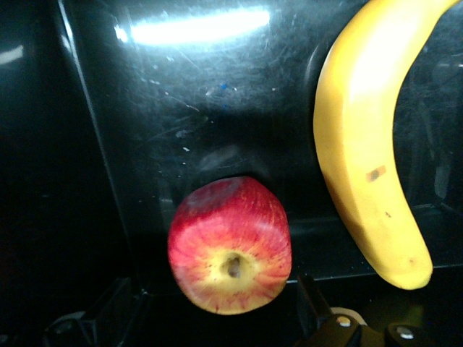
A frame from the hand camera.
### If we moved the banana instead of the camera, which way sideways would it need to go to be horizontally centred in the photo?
left

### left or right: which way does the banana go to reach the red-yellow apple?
left

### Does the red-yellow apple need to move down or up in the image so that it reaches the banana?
up

